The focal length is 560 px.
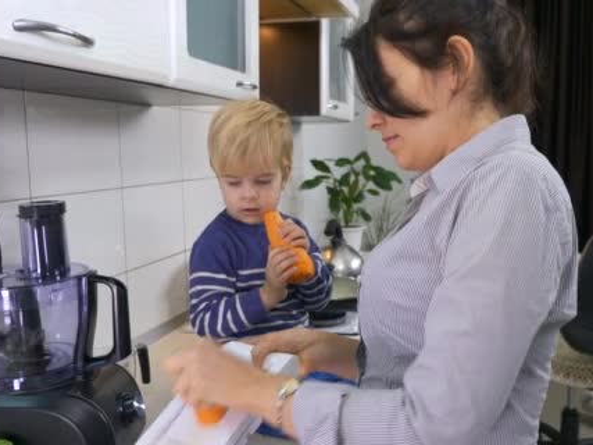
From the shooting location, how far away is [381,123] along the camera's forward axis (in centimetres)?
67

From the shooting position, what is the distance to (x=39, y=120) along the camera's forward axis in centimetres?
107

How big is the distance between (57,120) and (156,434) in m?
0.71

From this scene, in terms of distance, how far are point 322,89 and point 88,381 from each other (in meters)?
1.21

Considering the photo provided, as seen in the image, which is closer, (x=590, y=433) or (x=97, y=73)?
(x=97, y=73)

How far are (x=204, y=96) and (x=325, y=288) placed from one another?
0.47 meters

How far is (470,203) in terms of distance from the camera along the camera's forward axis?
52cm

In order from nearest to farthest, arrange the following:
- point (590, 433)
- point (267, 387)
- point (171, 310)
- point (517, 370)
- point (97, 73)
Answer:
point (517, 370), point (267, 387), point (97, 73), point (171, 310), point (590, 433)

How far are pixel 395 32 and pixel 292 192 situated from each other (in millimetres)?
1755

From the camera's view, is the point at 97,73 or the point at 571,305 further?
the point at 97,73

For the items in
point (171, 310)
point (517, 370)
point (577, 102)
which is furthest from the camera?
point (577, 102)

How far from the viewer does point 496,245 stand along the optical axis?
1.59ft

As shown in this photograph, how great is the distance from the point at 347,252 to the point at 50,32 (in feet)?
4.86

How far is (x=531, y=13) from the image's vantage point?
302 centimetres

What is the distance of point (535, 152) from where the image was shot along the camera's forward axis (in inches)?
22.1

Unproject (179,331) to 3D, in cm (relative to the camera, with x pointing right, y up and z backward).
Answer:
(-30, -29, -150)

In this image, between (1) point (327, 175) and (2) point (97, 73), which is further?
(1) point (327, 175)

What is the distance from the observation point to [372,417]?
543mm

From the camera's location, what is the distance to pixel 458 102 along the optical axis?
0.59 metres

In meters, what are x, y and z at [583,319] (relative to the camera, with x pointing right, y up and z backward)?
(0.99, -0.33, -1.87)

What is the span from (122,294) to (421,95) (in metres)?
0.52

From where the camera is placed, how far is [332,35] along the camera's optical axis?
1.91 meters

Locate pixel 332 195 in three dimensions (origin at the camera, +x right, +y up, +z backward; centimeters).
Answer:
(17, 13, -262)
